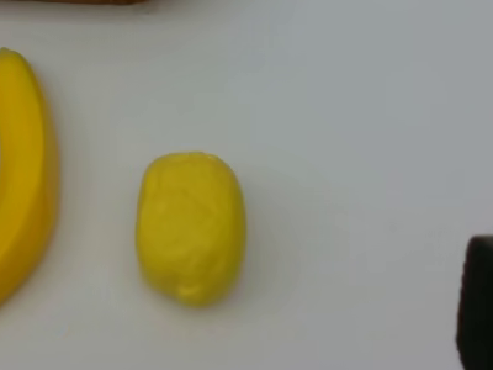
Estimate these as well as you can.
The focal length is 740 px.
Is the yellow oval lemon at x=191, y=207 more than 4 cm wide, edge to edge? Yes
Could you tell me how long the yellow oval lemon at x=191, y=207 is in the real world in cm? It comes to about 7.8 cm.
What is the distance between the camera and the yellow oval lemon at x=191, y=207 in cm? 37.4 cm.
